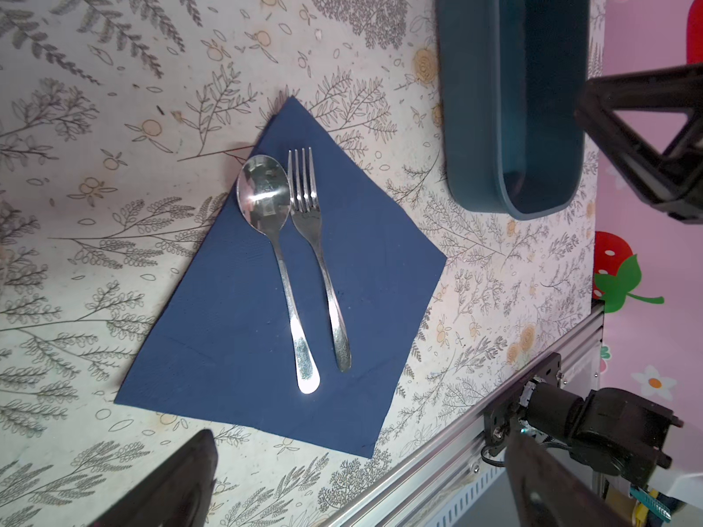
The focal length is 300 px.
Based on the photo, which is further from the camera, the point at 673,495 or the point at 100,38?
the point at 673,495

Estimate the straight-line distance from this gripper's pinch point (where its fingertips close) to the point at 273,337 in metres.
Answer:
0.135

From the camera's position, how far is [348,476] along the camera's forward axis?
0.864 feet

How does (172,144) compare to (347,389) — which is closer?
(172,144)

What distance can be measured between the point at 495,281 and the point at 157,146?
14.00 inches

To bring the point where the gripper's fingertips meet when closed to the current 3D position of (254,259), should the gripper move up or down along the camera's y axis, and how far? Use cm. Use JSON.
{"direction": "up", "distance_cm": 5.7}

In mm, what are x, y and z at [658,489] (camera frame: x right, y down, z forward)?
(332, 228, 294)

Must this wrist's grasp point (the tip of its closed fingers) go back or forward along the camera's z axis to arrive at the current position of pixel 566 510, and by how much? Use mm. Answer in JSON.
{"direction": "back", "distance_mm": 31}

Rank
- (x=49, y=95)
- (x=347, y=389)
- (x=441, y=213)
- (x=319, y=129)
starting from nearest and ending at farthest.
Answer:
(x=49, y=95) → (x=319, y=129) → (x=347, y=389) → (x=441, y=213)

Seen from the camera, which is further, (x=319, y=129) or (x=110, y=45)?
(x=319, y=129)

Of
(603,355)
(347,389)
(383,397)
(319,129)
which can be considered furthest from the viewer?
(603,355)

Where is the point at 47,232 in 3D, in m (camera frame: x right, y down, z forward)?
(-0.148, -0.014, 0.151)

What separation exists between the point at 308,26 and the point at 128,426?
0.869ft

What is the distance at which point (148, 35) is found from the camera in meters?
0.166

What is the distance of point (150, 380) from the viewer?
0.172 meters

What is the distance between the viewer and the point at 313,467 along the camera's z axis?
0.243 metres

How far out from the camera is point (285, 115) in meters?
0.204

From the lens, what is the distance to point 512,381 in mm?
409

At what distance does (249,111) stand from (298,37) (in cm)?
6.1

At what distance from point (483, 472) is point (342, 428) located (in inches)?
10.22

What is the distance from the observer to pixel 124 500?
66mm

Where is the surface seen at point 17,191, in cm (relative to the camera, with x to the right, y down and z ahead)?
(-15.5, -3.1, 14.5)

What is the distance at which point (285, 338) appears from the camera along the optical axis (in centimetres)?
21.8

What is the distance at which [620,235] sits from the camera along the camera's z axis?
538mm

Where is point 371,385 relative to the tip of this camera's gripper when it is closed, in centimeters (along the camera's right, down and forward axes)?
(1.6, 5.0, 17.2)

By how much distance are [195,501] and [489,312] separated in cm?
35.6

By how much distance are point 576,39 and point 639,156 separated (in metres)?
0.219
